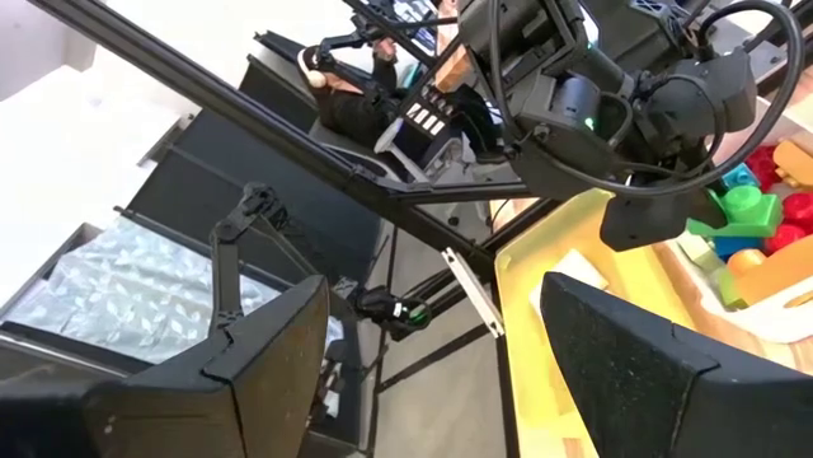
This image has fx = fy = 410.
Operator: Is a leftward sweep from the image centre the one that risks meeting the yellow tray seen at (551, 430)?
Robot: no
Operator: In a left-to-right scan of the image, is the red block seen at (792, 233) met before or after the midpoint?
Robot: after
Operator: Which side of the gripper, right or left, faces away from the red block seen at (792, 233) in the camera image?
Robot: left
